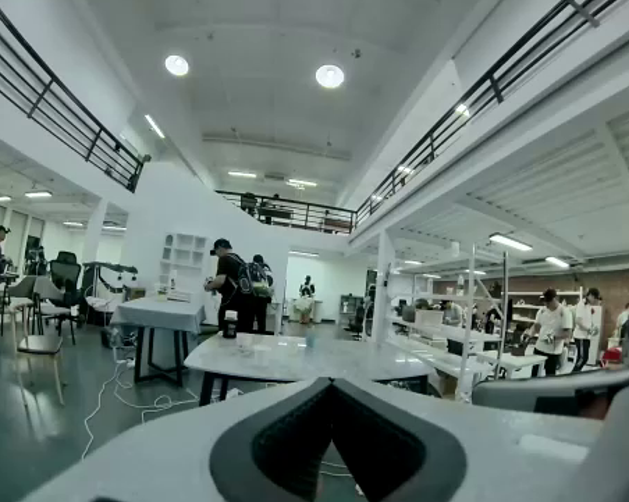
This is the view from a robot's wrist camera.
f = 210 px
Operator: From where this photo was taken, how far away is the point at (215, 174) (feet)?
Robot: 22.4 ft
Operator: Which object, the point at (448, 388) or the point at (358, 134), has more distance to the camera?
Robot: the point at (358, 134)
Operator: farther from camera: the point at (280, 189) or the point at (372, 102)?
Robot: the point at (280, 189)
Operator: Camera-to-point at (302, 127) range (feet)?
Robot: 18.7 ft
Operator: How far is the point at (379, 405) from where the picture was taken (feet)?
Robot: 0.2 ft
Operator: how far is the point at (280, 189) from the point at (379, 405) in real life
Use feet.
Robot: 24.1 ft
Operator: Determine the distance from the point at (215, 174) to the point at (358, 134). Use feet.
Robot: 15.8 ft
